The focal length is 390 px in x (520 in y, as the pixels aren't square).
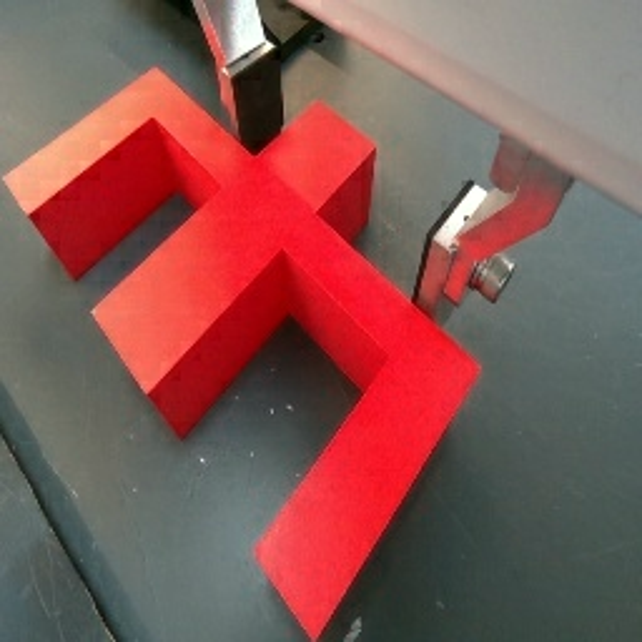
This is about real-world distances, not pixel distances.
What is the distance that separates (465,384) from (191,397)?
0.271 feet

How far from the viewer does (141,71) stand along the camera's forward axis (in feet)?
0.699

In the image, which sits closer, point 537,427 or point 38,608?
point 38,608

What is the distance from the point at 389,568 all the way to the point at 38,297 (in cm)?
15.3

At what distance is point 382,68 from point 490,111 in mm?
160

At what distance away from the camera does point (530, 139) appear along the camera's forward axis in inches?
2.52

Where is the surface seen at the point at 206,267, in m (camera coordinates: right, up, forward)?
(-0.034, 0.013, 0.123)

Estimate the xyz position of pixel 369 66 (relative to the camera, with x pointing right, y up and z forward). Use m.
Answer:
(0.030, 0.102, 0.209)

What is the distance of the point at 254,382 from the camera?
5.50 inches

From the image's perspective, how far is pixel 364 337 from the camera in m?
0.114

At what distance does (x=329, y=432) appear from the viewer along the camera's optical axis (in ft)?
0.432

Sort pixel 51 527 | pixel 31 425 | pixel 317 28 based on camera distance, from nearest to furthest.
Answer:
pixel 51 527
pixel 31 425
pixel 317 28

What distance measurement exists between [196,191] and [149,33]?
120 mm

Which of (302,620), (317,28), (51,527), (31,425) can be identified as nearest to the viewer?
(302,620)

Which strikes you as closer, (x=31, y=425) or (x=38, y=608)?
(x=38, y=608)

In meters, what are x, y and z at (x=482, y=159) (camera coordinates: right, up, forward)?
(0.078, 0.056, 0.180)

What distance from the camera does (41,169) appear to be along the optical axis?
14.3 centimetres

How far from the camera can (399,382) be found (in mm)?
106

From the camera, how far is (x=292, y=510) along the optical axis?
0.094 m

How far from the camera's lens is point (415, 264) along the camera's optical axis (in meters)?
0.158

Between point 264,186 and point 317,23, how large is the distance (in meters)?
0.125

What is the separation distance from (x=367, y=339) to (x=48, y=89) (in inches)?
8.24

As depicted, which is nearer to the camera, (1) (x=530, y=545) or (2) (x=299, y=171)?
(1) (x=530, y=545)
